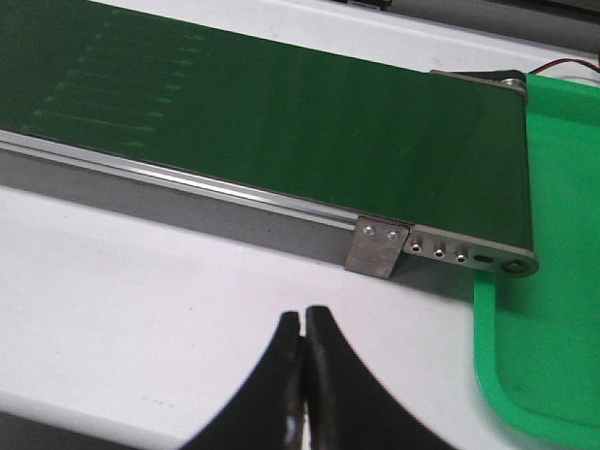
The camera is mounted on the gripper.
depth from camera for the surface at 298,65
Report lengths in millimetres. 374mm.
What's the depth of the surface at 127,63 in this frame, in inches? 14in.
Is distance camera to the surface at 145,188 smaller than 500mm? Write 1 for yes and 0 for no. 1
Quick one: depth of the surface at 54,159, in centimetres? 33cm.
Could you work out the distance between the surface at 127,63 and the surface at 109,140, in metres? 0.08m.
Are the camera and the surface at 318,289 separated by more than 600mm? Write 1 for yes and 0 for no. 0
